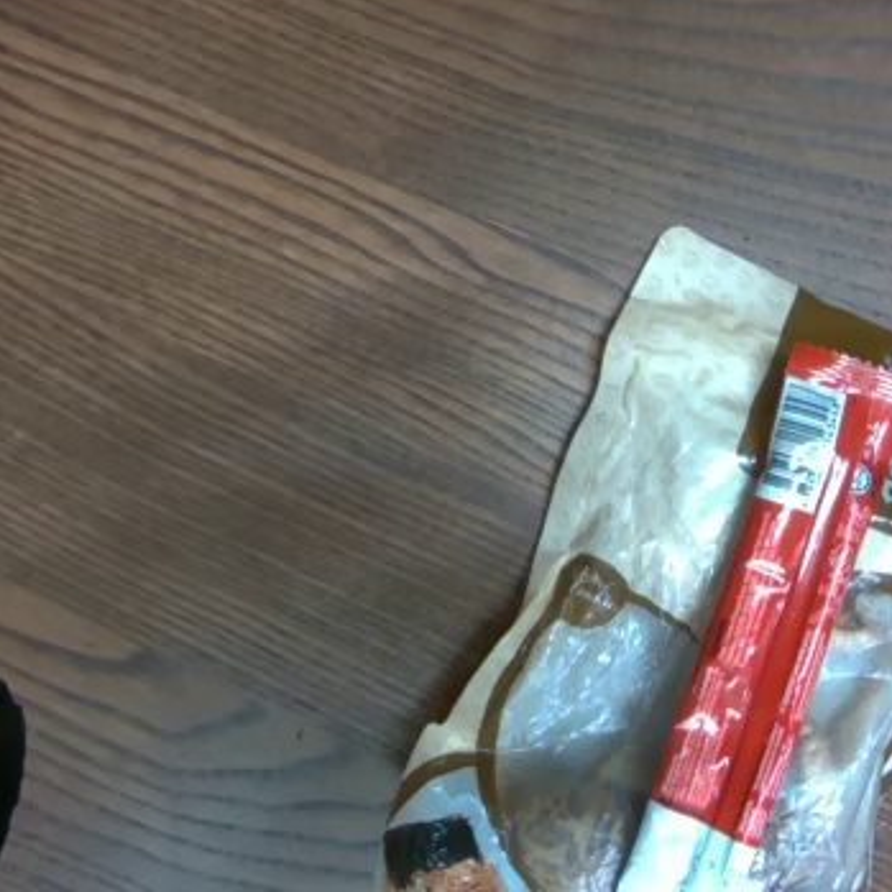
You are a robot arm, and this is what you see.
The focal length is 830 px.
Does the barcode appear on the left or right relative to the tool tip?
Right.
How far ahead of the fingertips is the barcode, measured along the gripper's pointing direction?
~12.4 cm.
